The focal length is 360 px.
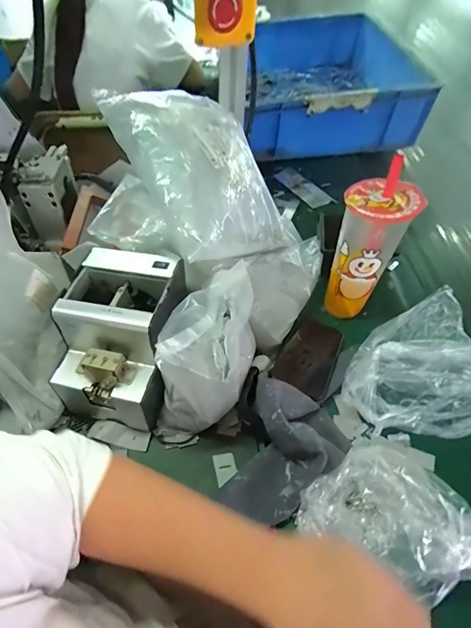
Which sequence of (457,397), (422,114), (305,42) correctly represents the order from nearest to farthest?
1. (457,397)
2. (422,114)
3. (305,42)

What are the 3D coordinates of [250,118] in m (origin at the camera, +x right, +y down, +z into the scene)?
(0.012, -0.308, 0.703)

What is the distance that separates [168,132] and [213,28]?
0.11m

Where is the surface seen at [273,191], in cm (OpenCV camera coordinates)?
(6.9, -24.5, 88.8)

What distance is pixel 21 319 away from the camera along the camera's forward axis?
42.8 cm

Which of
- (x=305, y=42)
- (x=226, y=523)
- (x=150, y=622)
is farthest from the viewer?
(x=305, y=42)

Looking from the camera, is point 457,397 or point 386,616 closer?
point 386,616

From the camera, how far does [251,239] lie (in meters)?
0.53

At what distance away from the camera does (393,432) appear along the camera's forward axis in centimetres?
47.6

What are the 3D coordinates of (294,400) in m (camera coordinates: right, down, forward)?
(0.068, 0.112, 0.435)

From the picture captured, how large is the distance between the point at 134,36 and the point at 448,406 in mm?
1245

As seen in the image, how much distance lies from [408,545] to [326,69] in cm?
138.7

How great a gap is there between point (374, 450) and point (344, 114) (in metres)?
0.75

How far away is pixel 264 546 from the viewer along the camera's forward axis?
0.27 metres

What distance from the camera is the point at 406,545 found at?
344 mm

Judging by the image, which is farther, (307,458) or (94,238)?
(94,238)

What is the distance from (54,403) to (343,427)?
38.5cm

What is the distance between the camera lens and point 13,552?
174mm

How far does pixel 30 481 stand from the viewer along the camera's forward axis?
0.22 m

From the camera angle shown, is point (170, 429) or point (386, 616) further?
point (170, 429)

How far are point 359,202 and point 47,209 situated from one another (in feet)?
1.38

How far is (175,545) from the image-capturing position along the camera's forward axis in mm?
277

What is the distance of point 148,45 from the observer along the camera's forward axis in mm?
1213
